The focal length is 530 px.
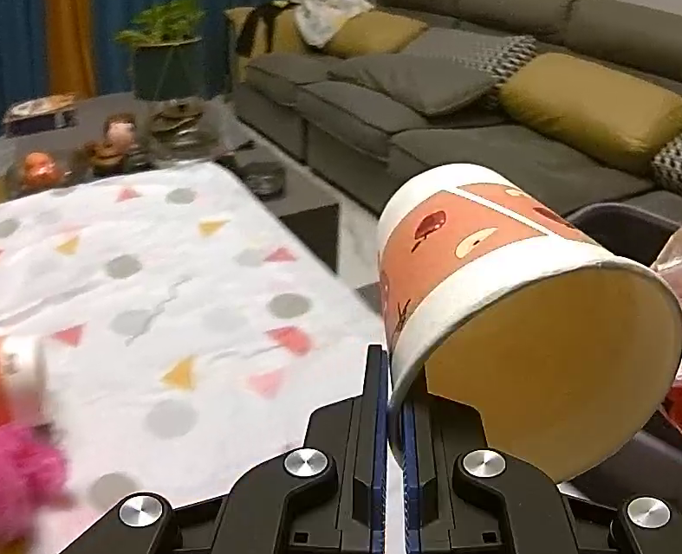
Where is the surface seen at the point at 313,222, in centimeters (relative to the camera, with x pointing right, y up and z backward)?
(-5.8, 11.2, -109.1)

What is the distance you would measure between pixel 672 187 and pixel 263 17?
214.3 cm

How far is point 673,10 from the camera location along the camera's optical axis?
1.492 m

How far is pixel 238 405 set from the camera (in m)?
0.314

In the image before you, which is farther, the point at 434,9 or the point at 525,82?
the point at 434,9

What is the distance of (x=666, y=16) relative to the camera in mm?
1426

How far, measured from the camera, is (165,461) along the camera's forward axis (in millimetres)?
273

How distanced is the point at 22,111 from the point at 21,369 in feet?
5.386

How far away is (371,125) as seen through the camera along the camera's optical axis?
5.483ft

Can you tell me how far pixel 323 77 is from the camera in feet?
6.861

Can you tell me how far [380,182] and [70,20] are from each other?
2204mm

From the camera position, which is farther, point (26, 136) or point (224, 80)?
point (224, 80)

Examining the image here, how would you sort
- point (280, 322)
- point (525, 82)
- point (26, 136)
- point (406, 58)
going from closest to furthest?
point (280, 322) → point (26, 136) → point (525, 82) → point (406, 58)

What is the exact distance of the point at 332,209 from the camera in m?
1.101

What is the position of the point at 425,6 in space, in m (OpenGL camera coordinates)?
(0.403, 1.342, -2.356)

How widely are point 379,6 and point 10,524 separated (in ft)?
9.740

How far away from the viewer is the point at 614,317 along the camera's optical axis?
0.397 ft

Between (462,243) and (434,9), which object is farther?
(434,9)

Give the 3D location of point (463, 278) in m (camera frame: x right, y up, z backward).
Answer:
(0.024, 0.000, -0.102)

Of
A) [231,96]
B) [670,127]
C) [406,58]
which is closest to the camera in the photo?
[670,127]

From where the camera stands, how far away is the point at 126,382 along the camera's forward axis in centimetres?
32.3

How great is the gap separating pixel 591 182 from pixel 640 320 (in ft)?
4.545
